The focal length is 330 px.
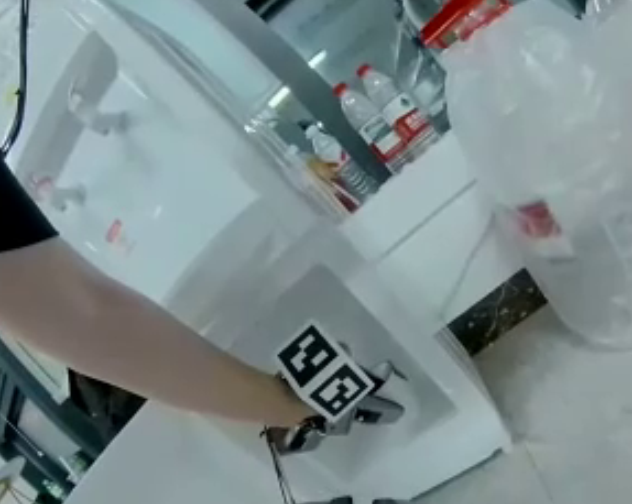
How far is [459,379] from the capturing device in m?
0.38

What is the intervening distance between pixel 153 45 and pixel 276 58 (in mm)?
597

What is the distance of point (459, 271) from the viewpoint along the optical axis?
601 millimetres

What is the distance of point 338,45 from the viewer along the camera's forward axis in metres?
1.09

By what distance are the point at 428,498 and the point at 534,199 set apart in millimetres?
442

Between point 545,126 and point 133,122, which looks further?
point 133,122

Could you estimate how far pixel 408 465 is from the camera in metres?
0.39

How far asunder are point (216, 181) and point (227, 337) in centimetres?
17.9

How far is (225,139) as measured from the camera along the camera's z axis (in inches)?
13.08

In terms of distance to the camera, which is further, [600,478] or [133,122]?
[133,122]

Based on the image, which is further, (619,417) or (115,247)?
(115,247)

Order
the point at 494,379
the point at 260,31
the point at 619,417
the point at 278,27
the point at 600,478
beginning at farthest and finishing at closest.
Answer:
1. the point at 278,27
2. the point at 260,31
3. the point at 494,379
4. the point at 619,417
5. the point at 600,478

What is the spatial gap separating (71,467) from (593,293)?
233.6 cm

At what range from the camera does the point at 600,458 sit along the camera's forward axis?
24.6cm

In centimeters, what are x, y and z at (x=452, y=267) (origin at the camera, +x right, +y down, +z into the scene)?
(25.8, 2.3, 60.3)

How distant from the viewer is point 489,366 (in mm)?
548

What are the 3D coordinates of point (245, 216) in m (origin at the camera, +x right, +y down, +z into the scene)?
(-0.071, -0.037, 0.345)

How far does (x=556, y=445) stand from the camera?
307 millimetres

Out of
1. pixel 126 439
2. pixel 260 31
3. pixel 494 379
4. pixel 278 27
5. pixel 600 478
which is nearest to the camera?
pixel 600 478

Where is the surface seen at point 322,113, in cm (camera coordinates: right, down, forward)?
(1.2, -35.6, 85.8)

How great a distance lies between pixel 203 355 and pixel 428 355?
261 millimetres

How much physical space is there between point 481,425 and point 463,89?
440mm

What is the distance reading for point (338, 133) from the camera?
2.805ft
